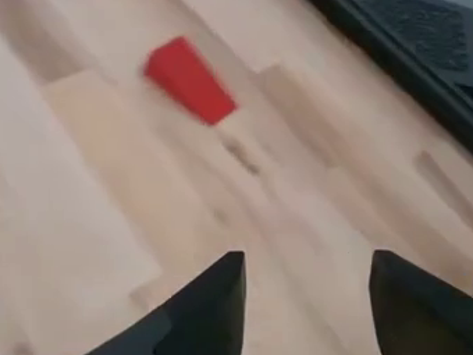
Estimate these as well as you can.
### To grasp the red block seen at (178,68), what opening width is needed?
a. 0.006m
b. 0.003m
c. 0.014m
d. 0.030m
d.

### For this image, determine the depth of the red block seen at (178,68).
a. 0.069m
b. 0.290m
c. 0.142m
b.

